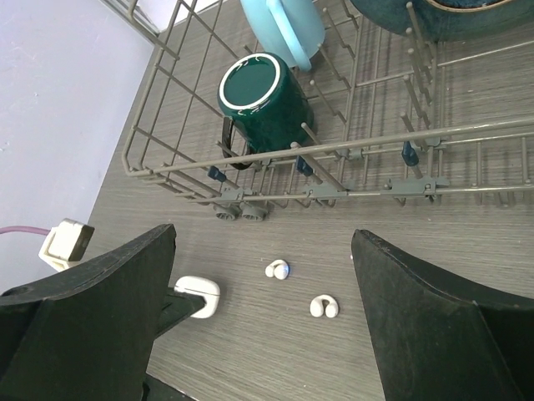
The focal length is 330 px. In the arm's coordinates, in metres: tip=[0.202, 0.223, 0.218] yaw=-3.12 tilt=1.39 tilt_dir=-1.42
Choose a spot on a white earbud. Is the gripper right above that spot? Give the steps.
White earbud: pixel (315, 307)
Going straight down, the gripper lands at: (395, 303)
Offset right in the image ≈ -0.073 m
Offset up in the image ≈ 0.003 m
Image right, in the arm's axes = (cos(yaw), sin(yaw)) = (cos(-3.12), sin(-3.12)) = (-1.000, -0.022)
Image up, in the arm's axes = (-sin(yaw), cos(yaw)) = (0.022, -1.000)
Move = offset right × image right + offset up × image up = -0.073 × (-1.000, -0.022) + 0.003 × (0.022, -1.000) = (0.073, -0.001) m
New position = tip + move = (0.202, 0.223) + (0.073, -0.001) = (0.275, 0.222) m
Length of the move = √(0.073² + (-0.001)²) = 0.073 m
Lined up (within 0.02 m)? 0.073 ≥ 0.02, so no
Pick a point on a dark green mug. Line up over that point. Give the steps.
Dark green mug: pixel (262, 99)
Going straight down, the gripper lands at: (395, 303)
Offset right in the image ≈ -0.057 m
Offset up in the image ≈ 0.178 m
Image right, in the arm's axes = (cos(yaw), sin(yaw)) = (cos(-3.12), sin(-3.12)) = (-1.000, -0.022)
Image up, in the arm's axes = (-sin(yaw), cos(yaw)) = (0.022, -1.000)
Move = offset right × image right + offset up × image up = -0.057 × (-1.000, -0.022) + 0.178 × (0.022, -1.000) = (0.061, -0.177) m
New position = tip + move = (0.202, 0.223) + (0.061, -0.177) = (0.263, 0.046) m
Length of the move = √(0.061² + (-0.177)²) = 0.187 m
Lined up already (within 0.02 m)? 0.187 ≥ 0.02, so no
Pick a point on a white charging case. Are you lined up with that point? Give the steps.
White charging case: pixel (189, 284)
Going straight down, the gripper lands at: (395, 303)
Offset right in the image ≈ -0.215 m
Offset up in the image ≈ 0.036 m
Image right, in the arm's axes = (cos(yaw), sin(yaw)) = (cos(-3.12), sin(-3.12)) = (-1.000, -0.022)
Image up, in the arm's axes = (-sin(yaw), cos(yaw)) = (0.022, -1.000)
Move = offset right × image right + offset up × image up = -0.215 × (-1.000, -0.022) + 0.036 × (0.022, -1.000) = (0.216, -0.031) m
New position = tip + move = (0.202, 0.223) + (0.216, -0.031) = (0.418, 0.192) m
Length of the move = √(0.216² + (-0.031)²) = 0.218 m
Lined up (within 0.02 m)? 0.218 ≥ 0.02, so no
